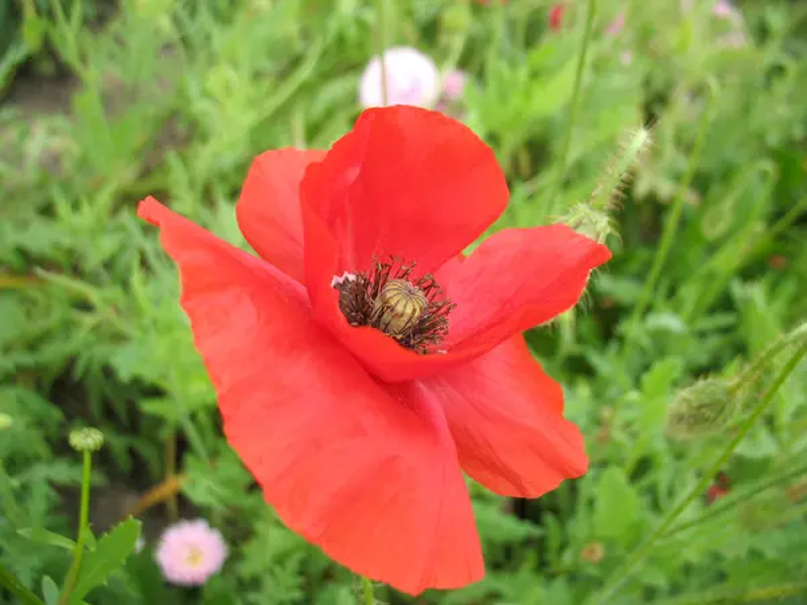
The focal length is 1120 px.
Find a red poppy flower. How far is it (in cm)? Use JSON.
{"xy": [385, 340], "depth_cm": 16.8}
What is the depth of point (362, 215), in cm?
19.5
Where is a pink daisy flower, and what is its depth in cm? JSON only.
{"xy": [401, 79], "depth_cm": 33.4}
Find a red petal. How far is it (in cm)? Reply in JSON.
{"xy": [323, 422], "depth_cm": 16.6}
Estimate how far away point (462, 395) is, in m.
0.190
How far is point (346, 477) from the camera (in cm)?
16.5
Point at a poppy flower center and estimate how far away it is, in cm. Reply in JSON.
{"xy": [396, 304], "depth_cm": 19.1}
